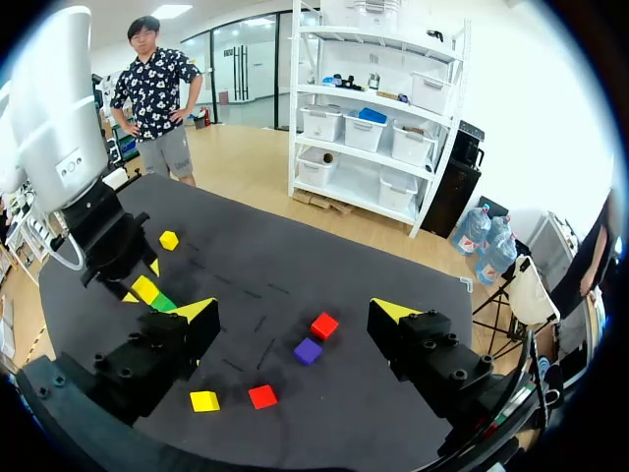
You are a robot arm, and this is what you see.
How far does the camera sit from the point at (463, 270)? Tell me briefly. Maybe 123.9 cm.
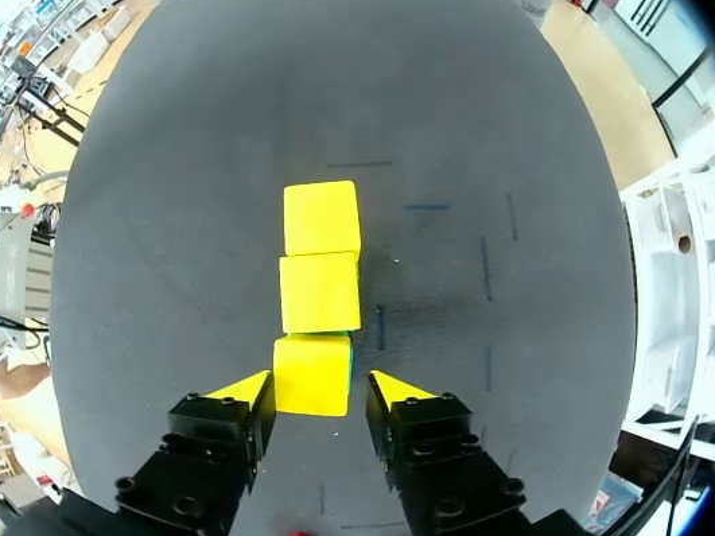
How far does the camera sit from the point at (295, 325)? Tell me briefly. Maybe 10.5 cm.
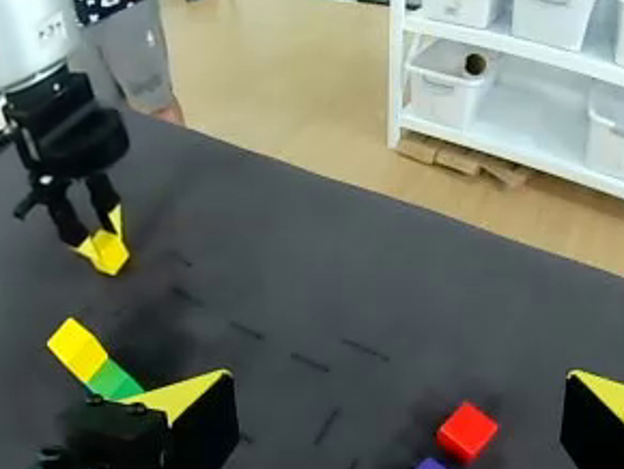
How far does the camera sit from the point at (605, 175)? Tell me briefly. Maybe 131.9 cm.
